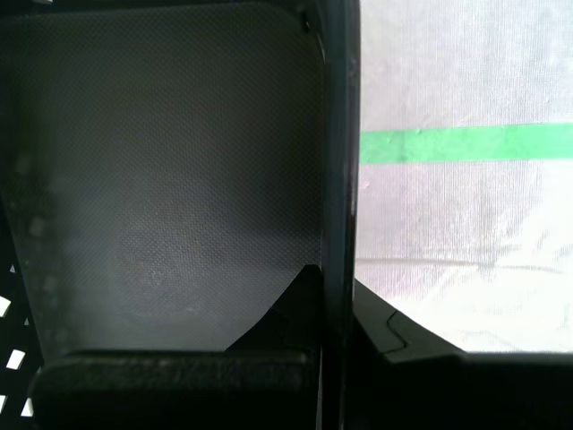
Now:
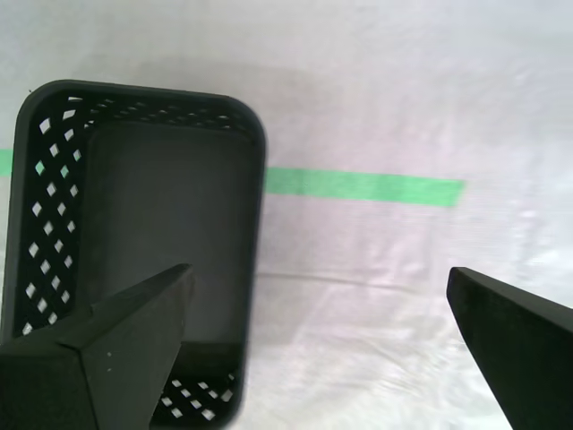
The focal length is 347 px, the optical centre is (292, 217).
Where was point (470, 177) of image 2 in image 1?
out of view
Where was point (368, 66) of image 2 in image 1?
out of view
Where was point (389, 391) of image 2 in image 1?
hidden
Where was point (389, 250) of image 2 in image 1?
[523, 221]
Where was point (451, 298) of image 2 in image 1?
on the gripper
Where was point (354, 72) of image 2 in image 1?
out of view
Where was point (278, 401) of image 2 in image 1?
hidden
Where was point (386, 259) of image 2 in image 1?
[519, 233]
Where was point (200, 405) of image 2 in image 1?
hidden
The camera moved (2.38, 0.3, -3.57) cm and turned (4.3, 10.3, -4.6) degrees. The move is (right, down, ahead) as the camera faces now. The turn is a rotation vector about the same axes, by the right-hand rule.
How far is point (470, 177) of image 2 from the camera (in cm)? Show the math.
Same point in image 1: out of view, so can't triangulate
Estimated depth ~ 25.1 cm
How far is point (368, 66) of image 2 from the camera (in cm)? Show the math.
Same point in image 1: out of view, so can't triangulate
Estimated depth ~ 24.6 cm
